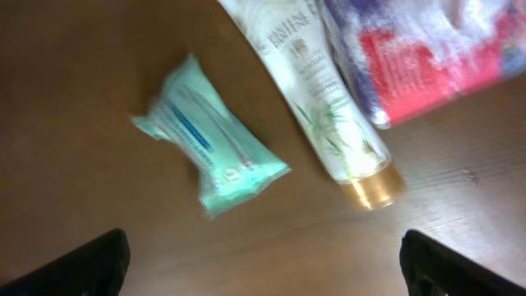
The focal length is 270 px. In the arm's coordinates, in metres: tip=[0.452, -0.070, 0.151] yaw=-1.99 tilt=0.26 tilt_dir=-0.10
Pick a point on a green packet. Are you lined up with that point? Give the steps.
Green packet: pixel (191, 120)
Spot straight below the gripper: (274, 163)
Gap right in the image ≈ -0.063 m
Gap up in the image ≈ 0.034 m
Image right, in the arm's axes = (cos(yaw), sin(yaw)) = (cos(-1.99), sin(-1.99)) = (-0.407, -0.913)
Image up, in the arm's axes = (-sin(yaw), cos(yaw)) = (0.913, -0.407)
Move = gap right × image right + gap up × image up = -0.063 × (-0.407, -0.913) + 0.034 × (0.913, -0.407) = (0.057, 0.044) m
Target = tip + move = (0.452, -0.070) + (0.057, 0.044) = (0.509, -0.026) m
Length of the move = √(0.057² + 0.044²) = 0.072 m
Lined up (within 0.02 m)? 0.072 ≥ 0.02, so no
